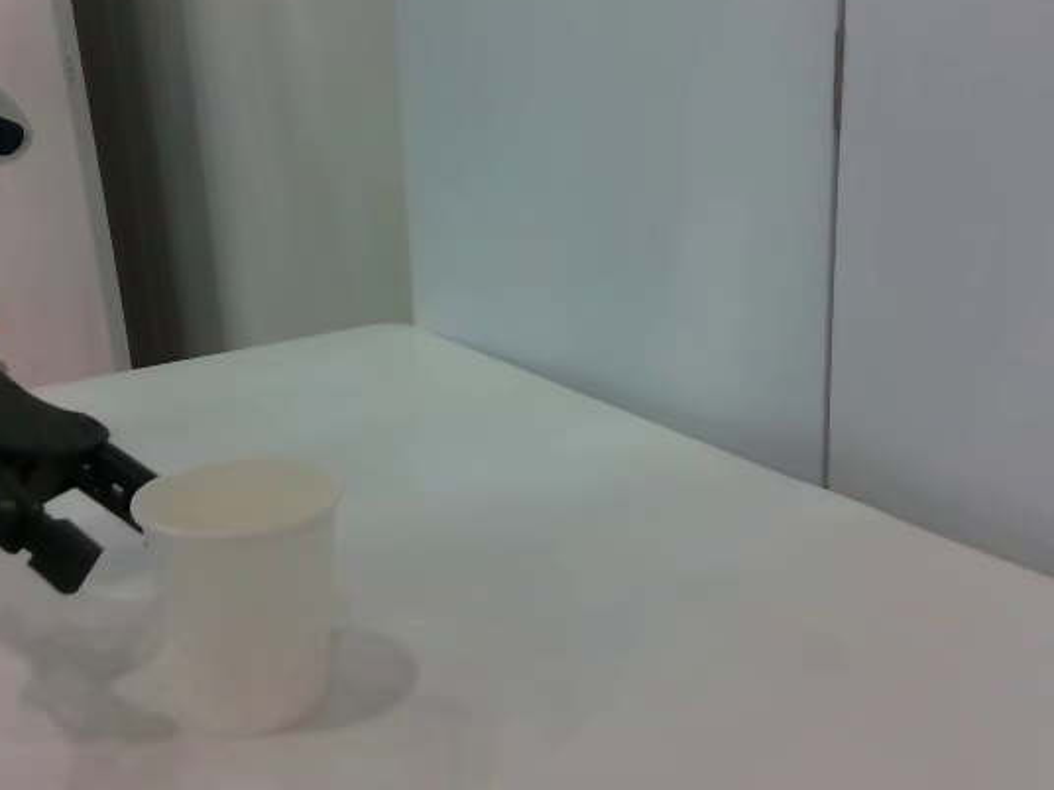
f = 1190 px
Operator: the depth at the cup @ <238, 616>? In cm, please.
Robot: The distance from the camera to the cup @ <238, 616> is 41.2 cm.
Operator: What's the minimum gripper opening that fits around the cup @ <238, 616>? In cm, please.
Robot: Width-wise, the cup @ <238, 616> comes in at 6.4 cm.
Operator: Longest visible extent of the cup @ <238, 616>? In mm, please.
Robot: Measured end to end, the cup @ <238, 616> is approximately 100 mm.
